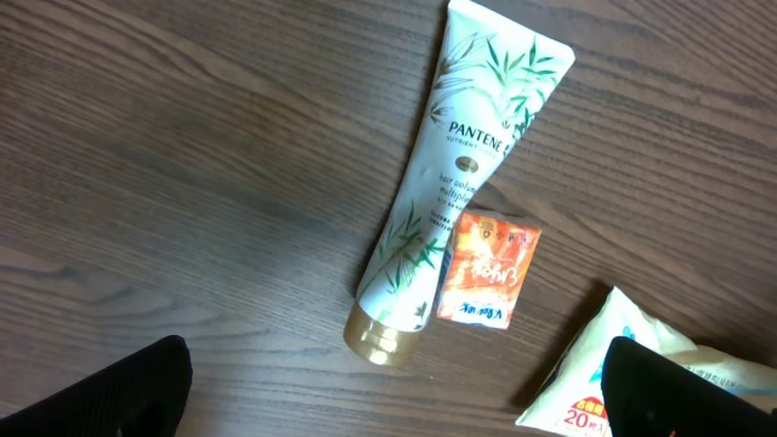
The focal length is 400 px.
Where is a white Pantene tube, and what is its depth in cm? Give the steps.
Position in the image: (503, 66)
Edges: (359, 355), (515, 23)
Size in the image = √((515 − 359)² + (355 − 23)²) = 367 px
True size ≈ 21.0 cm
Distance = focal length × true size / size in the image = 400 × 21.0 / 367 = 22.9 cm
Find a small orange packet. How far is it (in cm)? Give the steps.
Position in the image: (492, 244)
Edges: (466, 324), (502, 216)
Size in the image = √((502 − 466)² + (324 − 216)²) = 114 px
True size ≈ 7.5 cm
Distance = focal length × true size / size in the image = 400 × 7.5 / 114 = 26.3 cm
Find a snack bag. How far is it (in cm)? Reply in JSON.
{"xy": [565, 412], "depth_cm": 29.9}
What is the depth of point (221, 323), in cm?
27.7
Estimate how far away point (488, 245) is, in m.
0.24
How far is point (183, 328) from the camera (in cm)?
27.5
